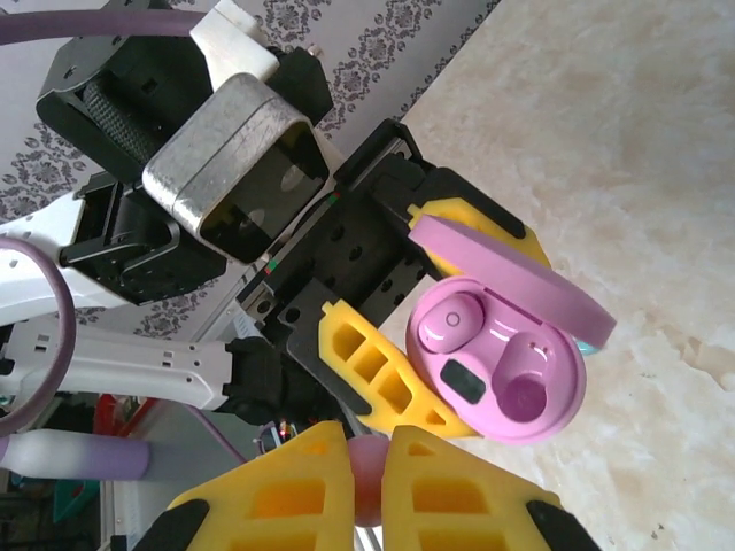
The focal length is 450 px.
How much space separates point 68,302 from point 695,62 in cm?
56.7

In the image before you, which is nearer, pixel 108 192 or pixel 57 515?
pixel 108 192

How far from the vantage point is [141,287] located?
26.5 cm

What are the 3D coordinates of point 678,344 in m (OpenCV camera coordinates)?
(0.251, 0.052, 0.361)

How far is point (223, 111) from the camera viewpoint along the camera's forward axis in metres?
0.113

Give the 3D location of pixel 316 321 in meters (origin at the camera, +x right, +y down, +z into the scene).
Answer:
(-0.018, 0.014, 0.157)

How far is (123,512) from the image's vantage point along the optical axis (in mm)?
798

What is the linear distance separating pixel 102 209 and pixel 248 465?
24.5cm

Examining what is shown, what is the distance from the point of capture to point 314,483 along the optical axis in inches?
2.77

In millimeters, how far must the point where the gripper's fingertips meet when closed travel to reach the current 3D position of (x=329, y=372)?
60

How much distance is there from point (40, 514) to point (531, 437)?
147.86 inches

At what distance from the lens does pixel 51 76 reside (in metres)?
0.183

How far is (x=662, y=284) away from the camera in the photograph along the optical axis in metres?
0.384

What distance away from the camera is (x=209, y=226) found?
0.118 m

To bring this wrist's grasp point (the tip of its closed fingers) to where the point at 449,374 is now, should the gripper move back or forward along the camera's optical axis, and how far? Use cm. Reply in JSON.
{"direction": "forward", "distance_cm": 4.7}

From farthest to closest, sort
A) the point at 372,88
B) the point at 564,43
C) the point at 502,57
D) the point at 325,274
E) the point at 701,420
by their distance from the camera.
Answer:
the point at 372,88, the point at 502,57, the point at 564,43, the point at 701,420, the point at 325,274

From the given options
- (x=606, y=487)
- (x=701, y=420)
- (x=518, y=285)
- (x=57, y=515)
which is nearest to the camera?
(x=518, y=285)

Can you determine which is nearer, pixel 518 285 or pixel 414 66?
pixel 518 285

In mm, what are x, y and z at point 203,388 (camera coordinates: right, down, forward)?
(-168, 111, 461)

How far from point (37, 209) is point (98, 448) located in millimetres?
420

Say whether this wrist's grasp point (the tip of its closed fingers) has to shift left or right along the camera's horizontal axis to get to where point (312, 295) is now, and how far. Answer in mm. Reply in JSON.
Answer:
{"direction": "left", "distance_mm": 20}

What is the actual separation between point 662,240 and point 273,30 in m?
0.536

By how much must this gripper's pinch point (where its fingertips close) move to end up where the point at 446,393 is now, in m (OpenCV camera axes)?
(0.024, 0.000, 0.048)

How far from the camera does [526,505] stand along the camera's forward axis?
6.1 centimetres

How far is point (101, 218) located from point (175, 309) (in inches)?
22.85

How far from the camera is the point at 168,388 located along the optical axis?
44.7 centimetres

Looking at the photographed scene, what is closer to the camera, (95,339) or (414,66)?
(95,339)
